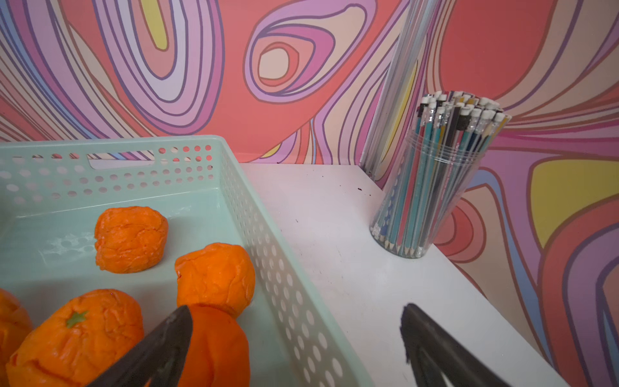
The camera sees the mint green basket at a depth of 333 mm.
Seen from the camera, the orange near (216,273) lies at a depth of 177 mm.
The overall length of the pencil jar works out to 146 mm.
